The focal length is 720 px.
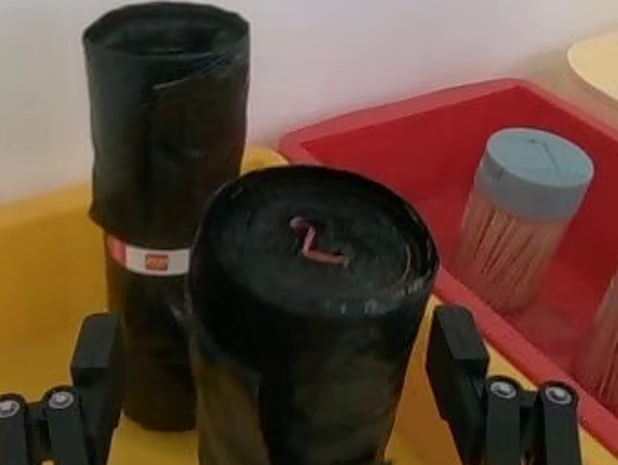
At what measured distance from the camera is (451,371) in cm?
16.1

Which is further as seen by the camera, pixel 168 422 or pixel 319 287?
pixel 168 422

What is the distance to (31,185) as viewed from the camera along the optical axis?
0.299 meters

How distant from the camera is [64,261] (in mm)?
307

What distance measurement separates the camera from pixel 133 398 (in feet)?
0.922

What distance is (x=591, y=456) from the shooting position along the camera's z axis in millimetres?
228

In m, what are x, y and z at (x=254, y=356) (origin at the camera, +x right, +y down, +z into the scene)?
(-0.010, 0.023, 0.134)

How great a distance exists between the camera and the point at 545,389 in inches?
5.93

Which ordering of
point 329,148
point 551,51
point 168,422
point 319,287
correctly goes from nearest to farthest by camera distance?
point 319,287
point 168,422
point 329,148
point 551,51

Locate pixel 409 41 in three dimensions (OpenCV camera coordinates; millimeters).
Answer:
(54, -105, 402)

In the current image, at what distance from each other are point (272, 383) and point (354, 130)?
0.863 feet

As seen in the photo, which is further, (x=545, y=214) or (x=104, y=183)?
(x=545, y=214)

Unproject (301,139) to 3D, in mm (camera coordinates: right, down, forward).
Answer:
(-4, -47, 367)

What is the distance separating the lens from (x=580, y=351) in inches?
13.84

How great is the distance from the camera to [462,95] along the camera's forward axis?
431 millimetres

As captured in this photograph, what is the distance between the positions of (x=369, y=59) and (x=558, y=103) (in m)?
0.121

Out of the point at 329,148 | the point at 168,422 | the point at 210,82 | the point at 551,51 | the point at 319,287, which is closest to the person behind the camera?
the point at 319,287

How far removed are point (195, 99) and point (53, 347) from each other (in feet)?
0.559

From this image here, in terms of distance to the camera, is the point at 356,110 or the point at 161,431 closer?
the point at 161,431

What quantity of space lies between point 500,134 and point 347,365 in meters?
0.255

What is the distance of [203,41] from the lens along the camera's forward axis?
21.9 cm

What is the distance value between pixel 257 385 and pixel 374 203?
47 millimetres

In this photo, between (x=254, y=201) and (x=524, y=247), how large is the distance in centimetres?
23.4
